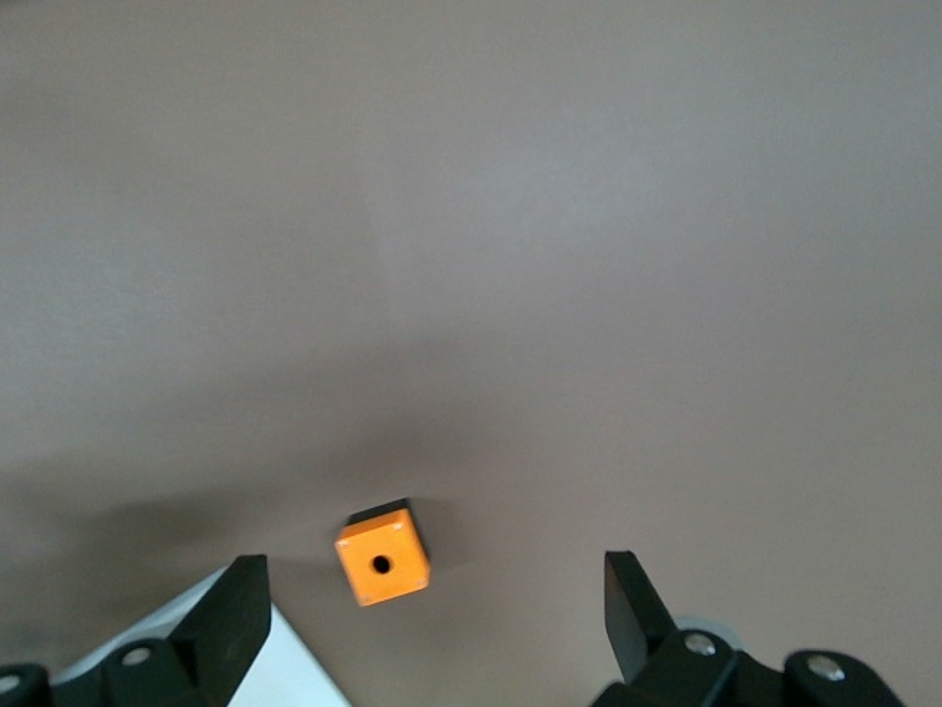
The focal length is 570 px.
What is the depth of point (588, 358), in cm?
60.8
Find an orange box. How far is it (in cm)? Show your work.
Location: (380, 551)
Edge pixels: (367, 511), (397, 596)
Span in the image = sqrt((397 - 367)^2 + (596 - 511)^2) = 90 px
Real span: about 9.4 cm
Distance from the camera = focal length * real span / span in the image = 570 * 9.4 / 90 = 59.5 cm
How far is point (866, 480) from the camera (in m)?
0.628
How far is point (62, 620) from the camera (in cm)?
66.5
